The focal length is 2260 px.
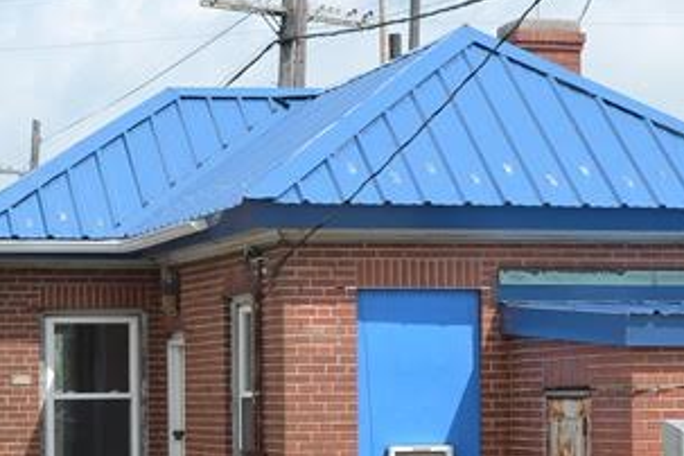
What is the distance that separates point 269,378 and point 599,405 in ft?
9.83

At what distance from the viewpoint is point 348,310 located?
16.9m

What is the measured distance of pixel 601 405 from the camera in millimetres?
15163

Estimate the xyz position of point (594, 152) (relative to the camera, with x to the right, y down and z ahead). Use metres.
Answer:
(2.00, -0.60, 17.83)

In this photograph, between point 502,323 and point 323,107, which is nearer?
point 502,323

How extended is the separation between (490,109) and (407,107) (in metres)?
0.75

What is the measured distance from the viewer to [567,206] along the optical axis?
17.0 m

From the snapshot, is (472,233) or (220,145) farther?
(220,145)

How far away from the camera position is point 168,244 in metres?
19.8

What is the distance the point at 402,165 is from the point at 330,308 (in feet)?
4.07

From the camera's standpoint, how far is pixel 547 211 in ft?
55.7

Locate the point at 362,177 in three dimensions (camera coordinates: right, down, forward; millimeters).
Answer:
(152, -377, 16883)

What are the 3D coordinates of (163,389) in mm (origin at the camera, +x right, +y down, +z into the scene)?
(-1647, 1494, 21029)

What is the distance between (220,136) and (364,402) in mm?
6242

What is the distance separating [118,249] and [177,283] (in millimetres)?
615

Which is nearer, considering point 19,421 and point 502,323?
point 502,323

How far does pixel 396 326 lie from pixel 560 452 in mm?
1721

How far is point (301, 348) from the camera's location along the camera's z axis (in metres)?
16.7

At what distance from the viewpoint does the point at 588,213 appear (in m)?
17.1

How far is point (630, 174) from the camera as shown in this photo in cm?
1755

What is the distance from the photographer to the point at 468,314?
17104 mm
